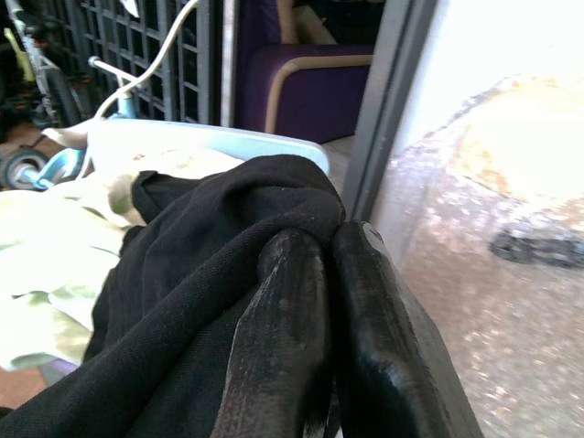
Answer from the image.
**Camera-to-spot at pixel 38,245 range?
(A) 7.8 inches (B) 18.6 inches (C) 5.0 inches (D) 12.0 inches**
D

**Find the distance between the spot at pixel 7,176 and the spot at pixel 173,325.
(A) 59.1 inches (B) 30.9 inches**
A

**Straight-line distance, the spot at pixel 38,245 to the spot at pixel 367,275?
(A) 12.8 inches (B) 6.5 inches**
A

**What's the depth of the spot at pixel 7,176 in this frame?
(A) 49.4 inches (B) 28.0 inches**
A

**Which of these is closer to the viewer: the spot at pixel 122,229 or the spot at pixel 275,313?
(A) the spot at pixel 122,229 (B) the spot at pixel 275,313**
B

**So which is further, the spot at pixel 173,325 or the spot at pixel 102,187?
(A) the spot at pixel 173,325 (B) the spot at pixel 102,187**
B

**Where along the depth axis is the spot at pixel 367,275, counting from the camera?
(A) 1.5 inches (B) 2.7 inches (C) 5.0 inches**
B

